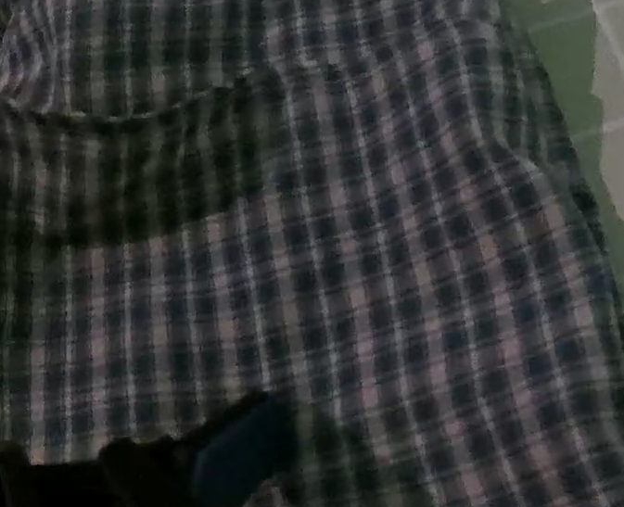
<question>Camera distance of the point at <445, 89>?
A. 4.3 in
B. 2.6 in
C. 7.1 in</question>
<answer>C.</answer>
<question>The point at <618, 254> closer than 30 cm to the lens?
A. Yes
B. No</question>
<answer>A.</answer>
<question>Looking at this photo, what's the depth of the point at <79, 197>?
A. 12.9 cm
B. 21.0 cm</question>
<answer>B.</answer>
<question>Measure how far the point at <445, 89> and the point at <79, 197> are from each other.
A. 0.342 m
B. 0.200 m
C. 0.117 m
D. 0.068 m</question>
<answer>C.</answer>
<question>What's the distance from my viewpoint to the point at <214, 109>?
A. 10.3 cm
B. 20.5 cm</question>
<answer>B.</answer>
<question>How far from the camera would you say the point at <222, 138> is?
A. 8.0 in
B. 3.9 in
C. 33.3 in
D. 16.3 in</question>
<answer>A.</answer>
